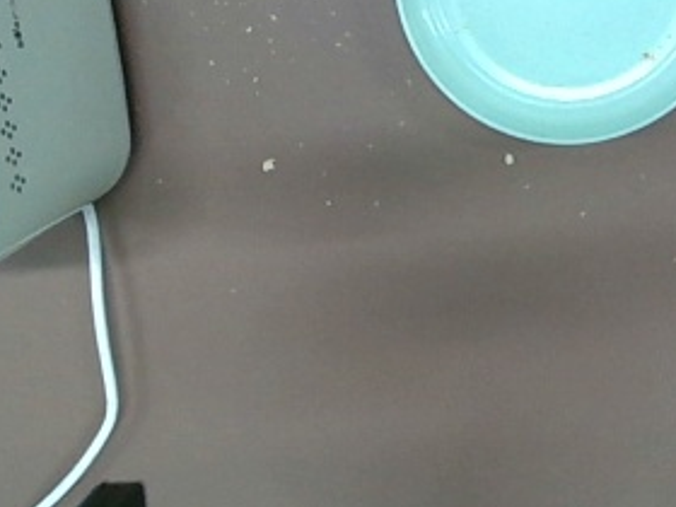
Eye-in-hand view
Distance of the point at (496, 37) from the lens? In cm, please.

53.8 cm

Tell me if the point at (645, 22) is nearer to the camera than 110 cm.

yes

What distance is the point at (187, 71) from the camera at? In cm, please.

58.9 cm

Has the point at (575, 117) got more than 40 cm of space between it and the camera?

yes

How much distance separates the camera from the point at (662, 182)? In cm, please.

55.4 cm

